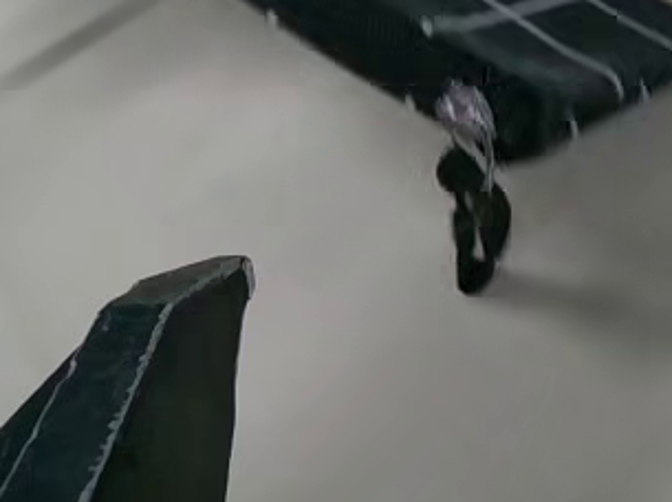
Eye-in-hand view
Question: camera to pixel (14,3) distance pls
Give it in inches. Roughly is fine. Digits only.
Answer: 13

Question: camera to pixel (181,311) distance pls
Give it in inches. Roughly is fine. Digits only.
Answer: 3

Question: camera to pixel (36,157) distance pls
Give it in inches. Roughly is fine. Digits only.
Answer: 11

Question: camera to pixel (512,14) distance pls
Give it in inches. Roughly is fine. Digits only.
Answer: 7

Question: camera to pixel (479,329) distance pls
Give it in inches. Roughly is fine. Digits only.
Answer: 8

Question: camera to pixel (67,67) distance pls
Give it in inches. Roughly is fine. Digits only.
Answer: 12

